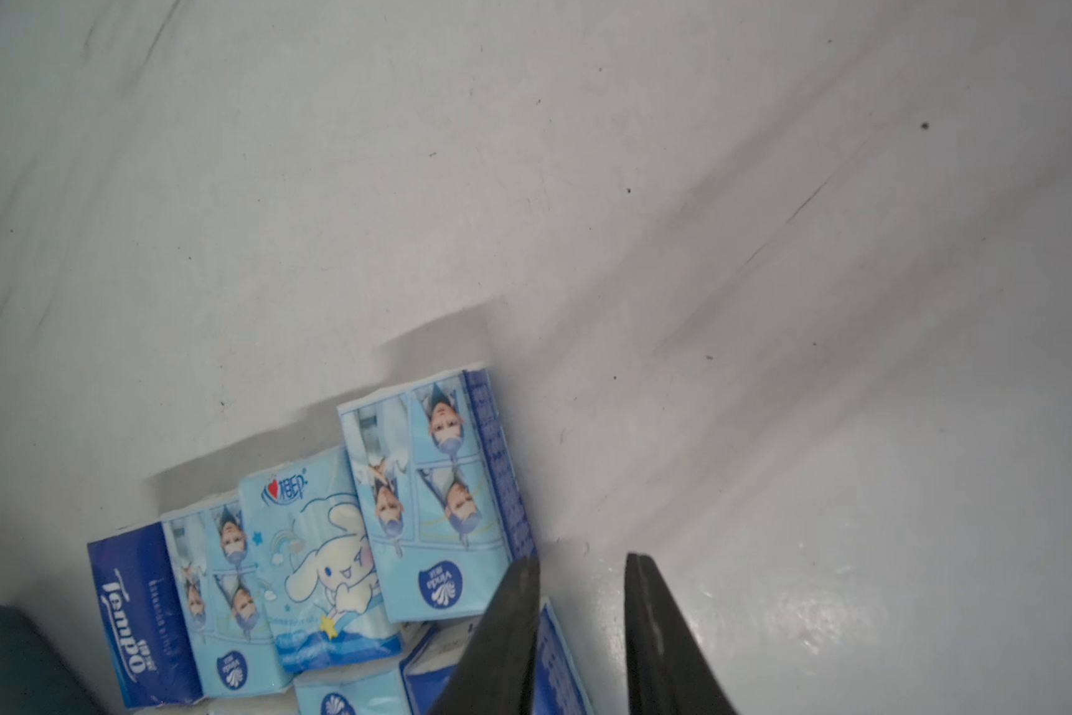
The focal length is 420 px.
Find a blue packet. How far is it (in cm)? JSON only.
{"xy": [433, 474], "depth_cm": 13.6}
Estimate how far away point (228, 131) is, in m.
0.199
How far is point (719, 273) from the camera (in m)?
0.137
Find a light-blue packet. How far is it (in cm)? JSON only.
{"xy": [325, 612], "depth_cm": 15.2}
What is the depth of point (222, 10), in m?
0.198
